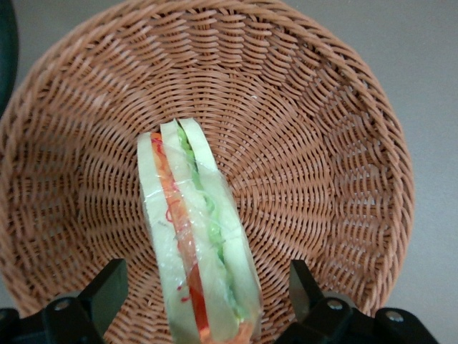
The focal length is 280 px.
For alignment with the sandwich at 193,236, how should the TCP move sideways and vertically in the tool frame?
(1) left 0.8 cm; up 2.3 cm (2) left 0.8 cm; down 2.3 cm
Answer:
1
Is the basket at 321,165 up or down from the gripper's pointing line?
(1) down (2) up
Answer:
2
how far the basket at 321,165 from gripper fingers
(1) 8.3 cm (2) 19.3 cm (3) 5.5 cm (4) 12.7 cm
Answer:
4
